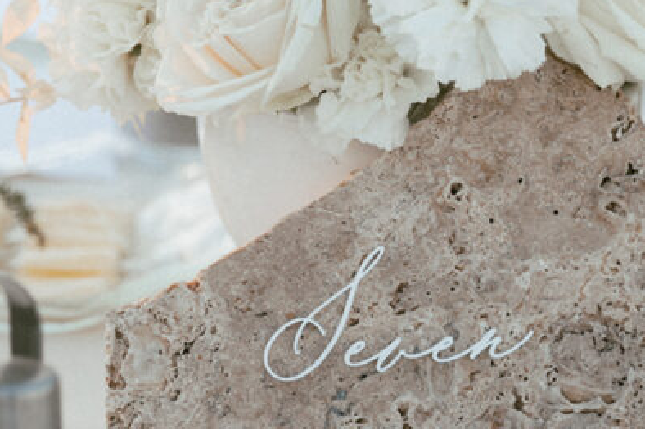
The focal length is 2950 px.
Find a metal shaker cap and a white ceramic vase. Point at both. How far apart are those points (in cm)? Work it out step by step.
Metal shaker cap: pixel (15, 423), depth ≈ 72.6 cm
White ceramic vase: pixel (269, 169), depth ≈ 88.6 cm
Gap across the image ≈ 8.9 cm
Depth gap = 88.6 − 72.6 = 16.0 cm
Straight-line distance = √(gap across the image² + depth gap²) = √(8.9² + 16.0²) = 18.3 cm
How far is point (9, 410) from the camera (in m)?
0.723
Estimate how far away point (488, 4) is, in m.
0.811
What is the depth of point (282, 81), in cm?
83.0
